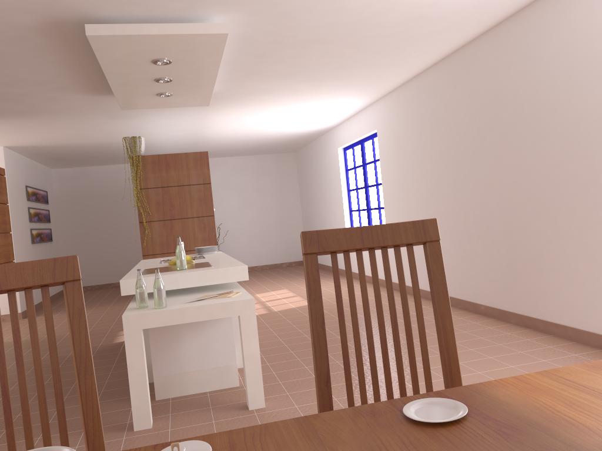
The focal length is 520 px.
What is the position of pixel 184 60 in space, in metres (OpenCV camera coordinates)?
(-0.88, -1.26, 3.97)

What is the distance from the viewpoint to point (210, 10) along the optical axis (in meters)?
3.43

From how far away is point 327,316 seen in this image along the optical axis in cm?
553

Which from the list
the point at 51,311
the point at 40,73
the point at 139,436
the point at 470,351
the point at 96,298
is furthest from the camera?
the point at 96,298

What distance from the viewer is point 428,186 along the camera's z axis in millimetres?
5695

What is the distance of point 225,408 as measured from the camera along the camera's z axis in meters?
3.10

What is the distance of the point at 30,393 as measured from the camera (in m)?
3.78

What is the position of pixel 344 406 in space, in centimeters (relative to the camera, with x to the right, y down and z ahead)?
(25, 102, 294)

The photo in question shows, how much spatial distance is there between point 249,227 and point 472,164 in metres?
7.03

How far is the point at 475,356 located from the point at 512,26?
2563mm

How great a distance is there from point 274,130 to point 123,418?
5.92 metres

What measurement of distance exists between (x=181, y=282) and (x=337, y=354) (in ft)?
4.50

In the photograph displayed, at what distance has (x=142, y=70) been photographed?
4101 millimetres

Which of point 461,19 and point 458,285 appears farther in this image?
point 458,285

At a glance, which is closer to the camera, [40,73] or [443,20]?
[443,20]

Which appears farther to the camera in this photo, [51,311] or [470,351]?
[470,351]

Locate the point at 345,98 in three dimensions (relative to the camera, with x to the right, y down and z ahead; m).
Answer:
(0.55, -1.59, 6.49)

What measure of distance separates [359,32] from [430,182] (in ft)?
6.83

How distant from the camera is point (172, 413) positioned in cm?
311

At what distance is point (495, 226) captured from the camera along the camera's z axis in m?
4.57

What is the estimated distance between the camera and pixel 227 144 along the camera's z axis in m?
9.33

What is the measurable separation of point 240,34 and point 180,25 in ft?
2.03

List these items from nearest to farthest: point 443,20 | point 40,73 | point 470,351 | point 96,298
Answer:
point 470,351 → point 443,20 → point 40,73 → point 96,298
